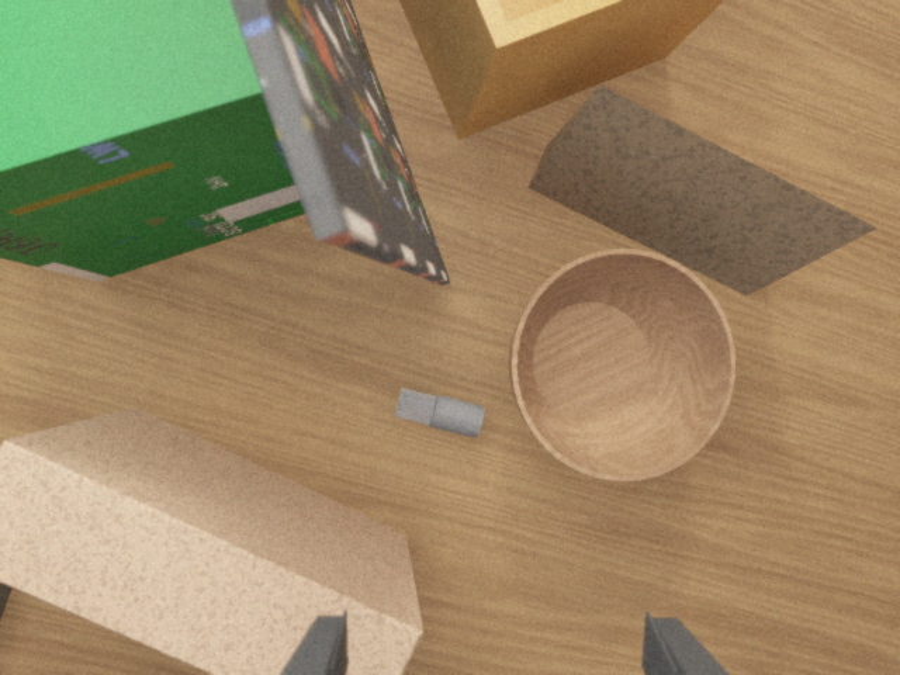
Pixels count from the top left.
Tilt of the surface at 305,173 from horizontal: 11 deg
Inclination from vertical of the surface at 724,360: 7 deg
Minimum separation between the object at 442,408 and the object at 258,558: 43 mm
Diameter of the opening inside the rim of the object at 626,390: 82 mm
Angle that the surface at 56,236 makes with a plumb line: 0 deg
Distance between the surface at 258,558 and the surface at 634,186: 190 mm
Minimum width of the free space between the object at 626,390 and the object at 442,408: 17 mm
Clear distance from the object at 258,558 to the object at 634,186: 155 mm
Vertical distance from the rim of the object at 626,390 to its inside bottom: 38 mm
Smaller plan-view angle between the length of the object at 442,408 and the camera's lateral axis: 15 deg
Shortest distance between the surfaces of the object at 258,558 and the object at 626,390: 64 mm
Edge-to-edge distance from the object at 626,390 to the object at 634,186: 26 mm
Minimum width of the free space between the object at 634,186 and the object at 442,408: 94 mm
